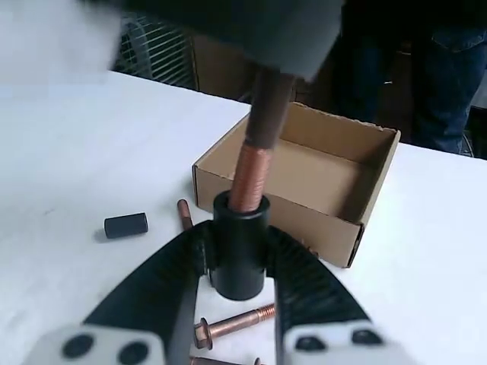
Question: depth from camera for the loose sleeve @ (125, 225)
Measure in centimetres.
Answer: About 29.5 centimetres

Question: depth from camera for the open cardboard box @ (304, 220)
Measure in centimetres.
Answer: About 27.1 centimetres

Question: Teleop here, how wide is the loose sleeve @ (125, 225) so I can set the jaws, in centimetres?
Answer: About 1.9 centimetres

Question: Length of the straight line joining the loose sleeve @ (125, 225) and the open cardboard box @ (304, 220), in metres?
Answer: About 0.152 metres

